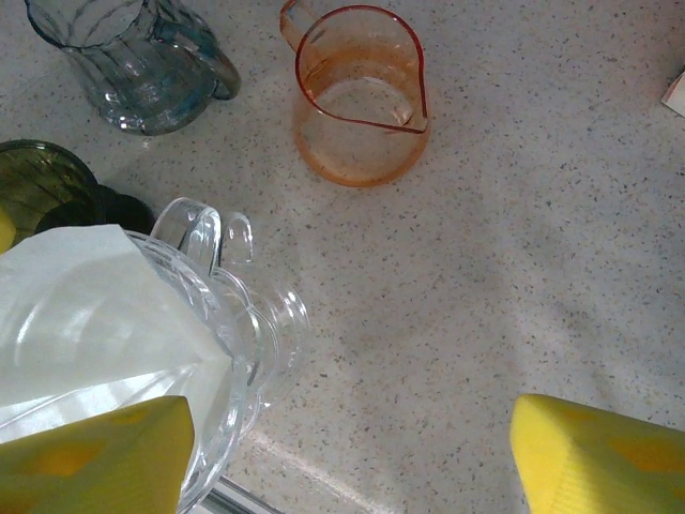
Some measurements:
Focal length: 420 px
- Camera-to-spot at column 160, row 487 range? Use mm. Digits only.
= 80
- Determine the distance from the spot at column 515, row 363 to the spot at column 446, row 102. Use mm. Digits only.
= 204
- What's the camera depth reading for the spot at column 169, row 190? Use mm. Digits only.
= 329
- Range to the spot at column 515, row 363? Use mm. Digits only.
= 299
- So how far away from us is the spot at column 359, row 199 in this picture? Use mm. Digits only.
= 320
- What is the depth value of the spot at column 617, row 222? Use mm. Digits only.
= 309
